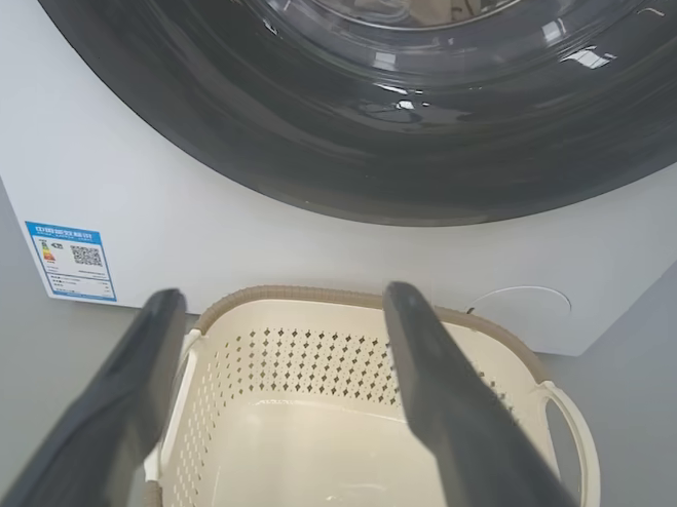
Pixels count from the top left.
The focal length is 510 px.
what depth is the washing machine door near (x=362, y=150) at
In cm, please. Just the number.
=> 31.5
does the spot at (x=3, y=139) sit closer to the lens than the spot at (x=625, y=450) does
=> yes
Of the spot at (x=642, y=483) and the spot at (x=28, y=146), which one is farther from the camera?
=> spot at (x=642, y=483)
